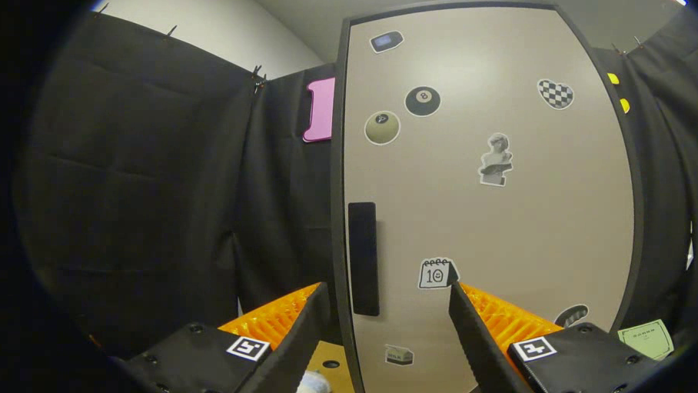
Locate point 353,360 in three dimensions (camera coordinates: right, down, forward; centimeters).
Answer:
(-0.6, 28.1, 29.4)

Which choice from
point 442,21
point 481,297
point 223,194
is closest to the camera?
point 481,297

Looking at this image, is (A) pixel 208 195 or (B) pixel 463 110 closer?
(B) pixel 463 110

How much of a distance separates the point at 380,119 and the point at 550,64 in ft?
0.811

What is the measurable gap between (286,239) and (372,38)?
31.39 inches

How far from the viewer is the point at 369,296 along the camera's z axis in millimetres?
262

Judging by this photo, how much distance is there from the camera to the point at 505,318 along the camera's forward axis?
0.089 metres

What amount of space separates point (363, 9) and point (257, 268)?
2348 millimetres

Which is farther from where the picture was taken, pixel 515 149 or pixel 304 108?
pixel 304 108

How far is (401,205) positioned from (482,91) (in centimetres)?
18.7

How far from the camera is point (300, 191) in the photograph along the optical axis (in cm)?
92.6

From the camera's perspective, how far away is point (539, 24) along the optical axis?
183 millimetres

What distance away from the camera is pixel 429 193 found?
262 millimetres

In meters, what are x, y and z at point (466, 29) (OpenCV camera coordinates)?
(0.157, -0.272, 0.242)

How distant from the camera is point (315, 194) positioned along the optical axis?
904mm

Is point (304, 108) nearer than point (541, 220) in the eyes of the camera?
No

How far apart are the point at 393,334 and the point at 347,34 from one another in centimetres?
53.4

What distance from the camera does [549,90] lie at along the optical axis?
0.191 meters

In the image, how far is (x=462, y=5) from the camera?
0.243m

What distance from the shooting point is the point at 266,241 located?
919 millimetres

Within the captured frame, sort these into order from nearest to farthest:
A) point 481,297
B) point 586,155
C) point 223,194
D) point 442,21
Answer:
point 481,297
point 586,155
point 442,21
point 223,194

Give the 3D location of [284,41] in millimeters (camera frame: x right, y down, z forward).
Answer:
(-739, -1722, 1947)

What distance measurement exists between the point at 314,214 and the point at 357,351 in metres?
0.634
